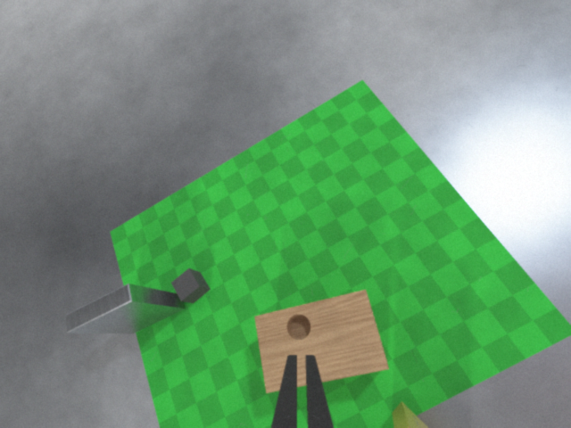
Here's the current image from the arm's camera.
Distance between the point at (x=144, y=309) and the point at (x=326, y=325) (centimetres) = 14.3
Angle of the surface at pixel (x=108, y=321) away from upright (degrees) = 0
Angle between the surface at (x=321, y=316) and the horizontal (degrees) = 0
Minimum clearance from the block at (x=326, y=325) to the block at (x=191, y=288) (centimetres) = 6.6
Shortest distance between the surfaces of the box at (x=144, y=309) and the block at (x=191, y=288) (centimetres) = 0.5
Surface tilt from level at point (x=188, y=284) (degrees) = 0
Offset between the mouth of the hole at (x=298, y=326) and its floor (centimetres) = 1.0
